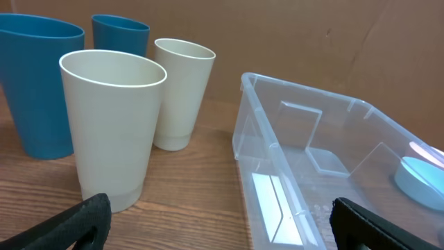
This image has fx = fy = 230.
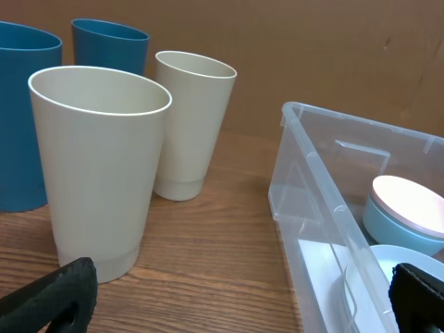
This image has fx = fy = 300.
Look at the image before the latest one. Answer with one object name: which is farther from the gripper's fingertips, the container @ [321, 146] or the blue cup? The container
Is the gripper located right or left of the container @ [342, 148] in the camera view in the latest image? Left
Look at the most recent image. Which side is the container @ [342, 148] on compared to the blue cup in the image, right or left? Right
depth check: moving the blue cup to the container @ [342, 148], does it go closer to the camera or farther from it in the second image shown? Farther
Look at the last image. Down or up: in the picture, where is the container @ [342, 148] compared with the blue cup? Down
